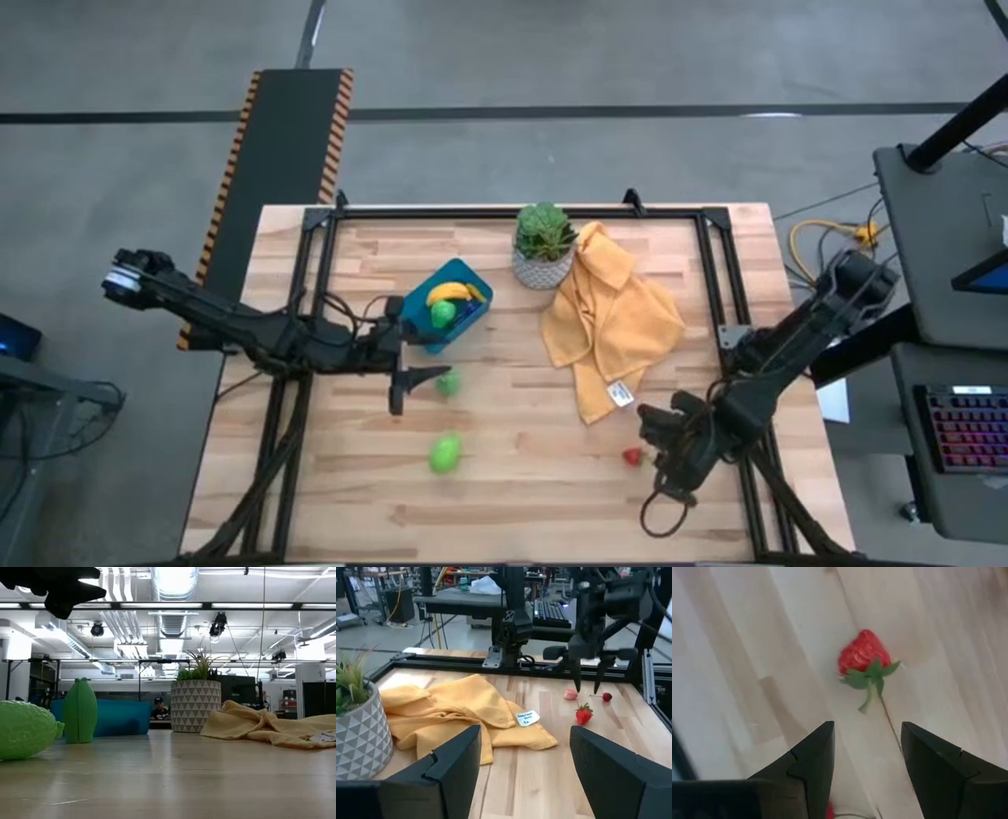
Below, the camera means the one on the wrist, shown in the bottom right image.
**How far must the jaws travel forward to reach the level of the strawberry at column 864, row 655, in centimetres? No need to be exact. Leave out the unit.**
3

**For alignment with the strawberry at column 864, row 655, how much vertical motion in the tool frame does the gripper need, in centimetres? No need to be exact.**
3 up

